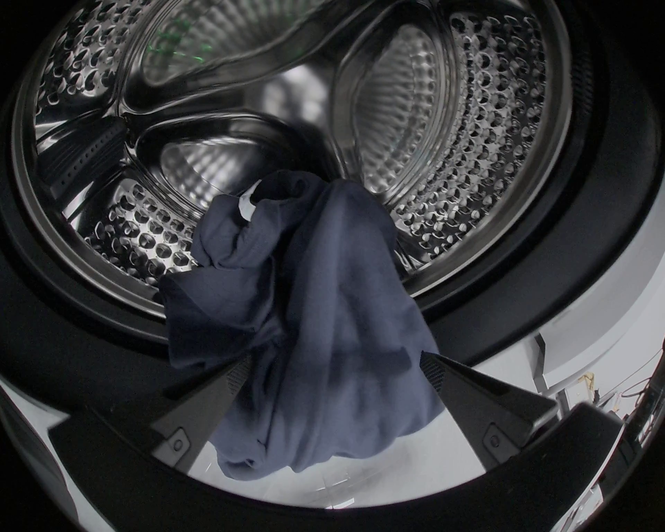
depth of pixel (x=276, y=146)
About 21.3 centimeters.
Determine the distance from pixel (x=460, y=313) to pixel (x=435, y=326).
About 2.4 centimeters.
closer to camera: pixel (x=196, y=190) or pixel (x=459, y=313)?
Pixel (x=459, y=313).
Between pixel (x=435, y=326) and pixel (x=317, y=166), which is at greater depth?
Pixel (x=317, y=166).
If I'm looking through this camera, how far away is pixel (x=224, y=115)?
About 15.8 centimeters.
What's the camera's distance to pixel (x=460, y=313)?
About 12.6 centimeters.
what is distance between pixel (x=196, y=190) and pixel (x=276, y=146)
About 13.8 centimeters.
Compute the norm of the vector from pixel (x=224, y=115) to pixel (x=459, y=313).
About 32.7 centimeters.
